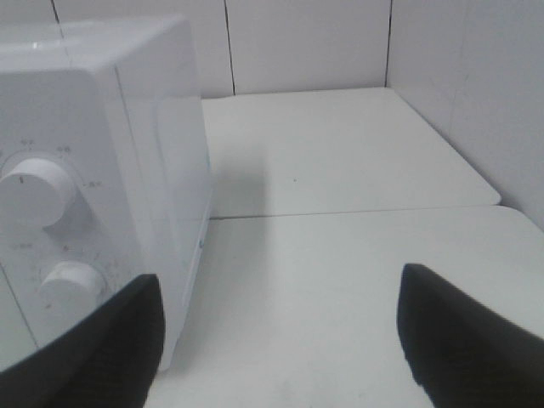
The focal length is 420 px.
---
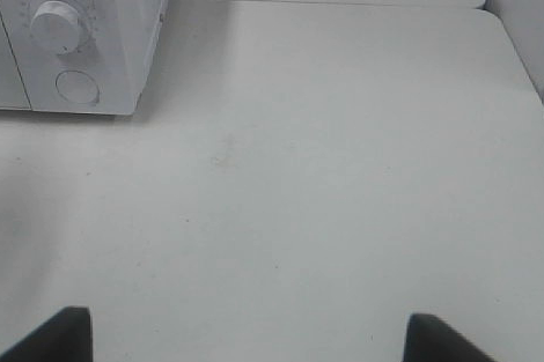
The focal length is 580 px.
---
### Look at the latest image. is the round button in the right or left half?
Left.

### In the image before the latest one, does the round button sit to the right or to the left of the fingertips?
Left.

